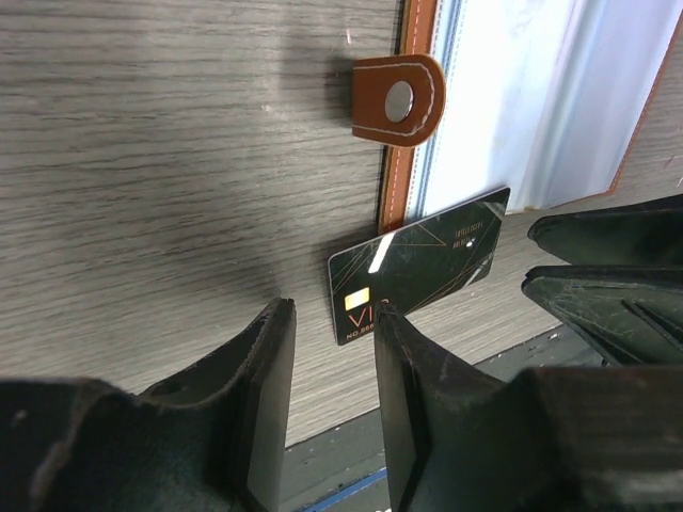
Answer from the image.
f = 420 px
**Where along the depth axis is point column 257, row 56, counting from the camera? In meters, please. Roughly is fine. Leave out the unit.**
0.11

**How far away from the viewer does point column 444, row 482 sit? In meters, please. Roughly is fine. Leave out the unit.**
0.06

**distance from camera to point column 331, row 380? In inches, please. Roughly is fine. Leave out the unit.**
8

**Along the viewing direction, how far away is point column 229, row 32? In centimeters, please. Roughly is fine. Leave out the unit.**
11

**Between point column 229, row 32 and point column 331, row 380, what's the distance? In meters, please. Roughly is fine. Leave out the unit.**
0.14

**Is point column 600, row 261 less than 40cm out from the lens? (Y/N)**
Y.

